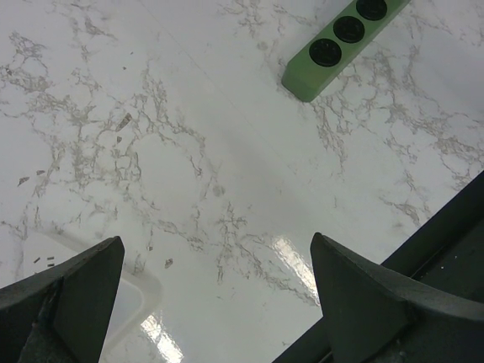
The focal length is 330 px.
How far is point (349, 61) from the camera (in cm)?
38.6
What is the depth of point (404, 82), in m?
0.400
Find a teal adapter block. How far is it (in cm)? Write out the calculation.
Pixel: (335, 46)
Endpoints: (328, 24), (357, 54)
Size in the image = √((357 - 328)² + (54 - 24)²) = 42 px
Physical size ≈ 4.9 cm
Depth = focal length × physical size / size in the image = 330 × 4.9 / 42 = 38.5 cm
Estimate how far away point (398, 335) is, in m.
0.076
